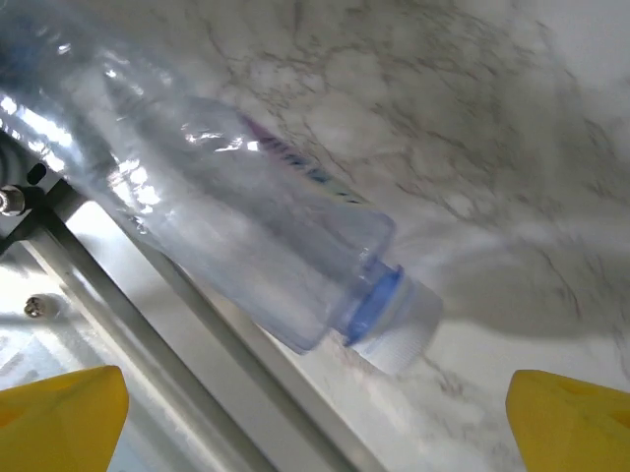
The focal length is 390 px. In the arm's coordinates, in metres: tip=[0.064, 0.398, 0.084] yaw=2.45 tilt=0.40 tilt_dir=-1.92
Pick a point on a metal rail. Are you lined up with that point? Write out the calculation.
Metal rail: at (147, 363)
Spot straight below the gripper: (342, 316)
Gap right in the picture ~ -0.090 m
Gap up in the picture ~ -0.026 m
Picture right, in the arm's axes = (cos(yaw), sin(yaw)) = (cos(2.45), sin(2.45)) = (-0.770, 0.638)
Picture up, in the arm's axes = (-sin(yaw), cos(yaw)) = (-0.638, -0.770)
Move = gap right * picture right + gap up * picture up = -0.090 * (-0.770, 0.638) + (-0.026) * (-0.638, -0.770) = (0.086, -0.037) m
Target = tip + move = (0.064, 0.398) + (0.086, -0.037) = (0.150, 0.361) m
Length of the move = sqrt(0.086**2 + (-0.037)**2) = 0.094 m
Lined up (within 0.02 m)? 0.094 >= 0.02, so no
